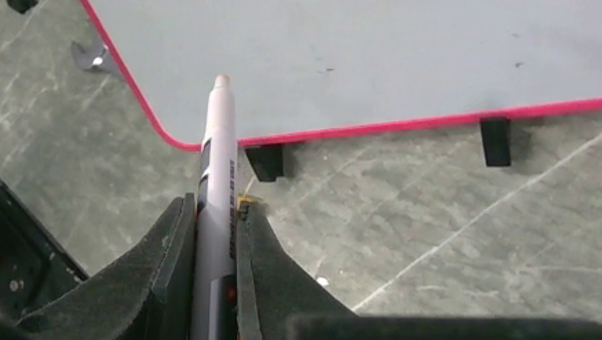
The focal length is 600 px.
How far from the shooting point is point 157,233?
0.116m

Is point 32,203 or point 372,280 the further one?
point 32,203

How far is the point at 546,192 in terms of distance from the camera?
0.342 metres

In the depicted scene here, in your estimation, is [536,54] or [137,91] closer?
[536,54]

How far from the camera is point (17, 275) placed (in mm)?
552

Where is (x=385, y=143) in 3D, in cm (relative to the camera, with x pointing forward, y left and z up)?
(38.8, -5.2, 1.7)

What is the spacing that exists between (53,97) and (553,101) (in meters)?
0.440

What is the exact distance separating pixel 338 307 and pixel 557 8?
0.844 feet

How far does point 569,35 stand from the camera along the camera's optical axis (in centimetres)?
29.7

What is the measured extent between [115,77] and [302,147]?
202mm

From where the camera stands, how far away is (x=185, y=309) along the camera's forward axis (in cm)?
11.1

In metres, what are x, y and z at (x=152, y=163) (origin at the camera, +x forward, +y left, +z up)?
(0.486, 0.124, 0.006)

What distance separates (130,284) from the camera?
89mm

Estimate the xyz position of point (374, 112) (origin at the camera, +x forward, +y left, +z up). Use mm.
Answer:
(348, -41, 34)

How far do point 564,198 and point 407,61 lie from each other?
0.369ft

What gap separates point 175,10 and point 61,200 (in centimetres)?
26.8

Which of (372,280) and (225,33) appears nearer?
(225,33)

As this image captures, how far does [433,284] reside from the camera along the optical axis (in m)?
0.370

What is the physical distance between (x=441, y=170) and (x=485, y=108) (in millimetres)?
56

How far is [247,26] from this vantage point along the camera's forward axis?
1.136ft

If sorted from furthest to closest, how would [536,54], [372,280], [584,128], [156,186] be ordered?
[156,186], [372,280], [584,128], [536,54]

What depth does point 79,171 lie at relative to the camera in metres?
0.531

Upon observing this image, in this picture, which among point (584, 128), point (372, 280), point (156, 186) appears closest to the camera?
point (584, 128)
